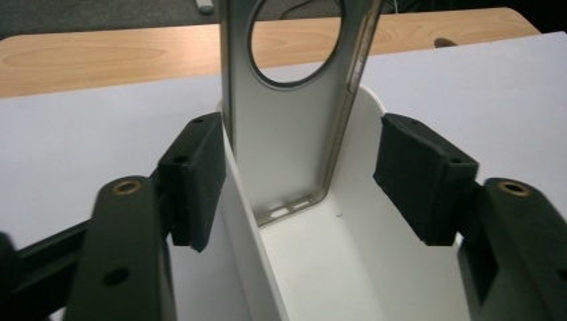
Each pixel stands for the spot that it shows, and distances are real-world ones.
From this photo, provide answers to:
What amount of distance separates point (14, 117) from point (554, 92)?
61.4cm

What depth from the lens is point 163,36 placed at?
31.6 cm

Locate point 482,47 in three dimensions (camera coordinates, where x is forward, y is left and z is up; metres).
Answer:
(0.423, -0.295, 0.166)

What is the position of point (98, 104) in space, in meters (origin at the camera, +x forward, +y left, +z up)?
(0.233, 0.149, 0.045)

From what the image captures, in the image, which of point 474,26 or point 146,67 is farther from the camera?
point 474,26

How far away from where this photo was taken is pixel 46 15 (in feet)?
3.529

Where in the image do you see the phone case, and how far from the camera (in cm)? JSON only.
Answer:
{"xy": [288, 134], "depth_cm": 17.5}

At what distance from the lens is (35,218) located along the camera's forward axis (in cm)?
18.2

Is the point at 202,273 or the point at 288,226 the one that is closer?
the point at 202,273

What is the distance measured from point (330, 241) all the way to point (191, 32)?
274 millimetres

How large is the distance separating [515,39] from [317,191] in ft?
1.531

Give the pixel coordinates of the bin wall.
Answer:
(244, 221)

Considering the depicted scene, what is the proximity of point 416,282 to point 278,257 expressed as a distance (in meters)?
0.088

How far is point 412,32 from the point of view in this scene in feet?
1.429

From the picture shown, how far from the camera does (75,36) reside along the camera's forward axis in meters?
0.289

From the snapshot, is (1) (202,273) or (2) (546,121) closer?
(1) (202,273)

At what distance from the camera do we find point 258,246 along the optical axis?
0.099 m

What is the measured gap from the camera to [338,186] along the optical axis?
0.725 feet

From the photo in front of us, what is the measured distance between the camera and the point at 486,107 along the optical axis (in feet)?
1.148
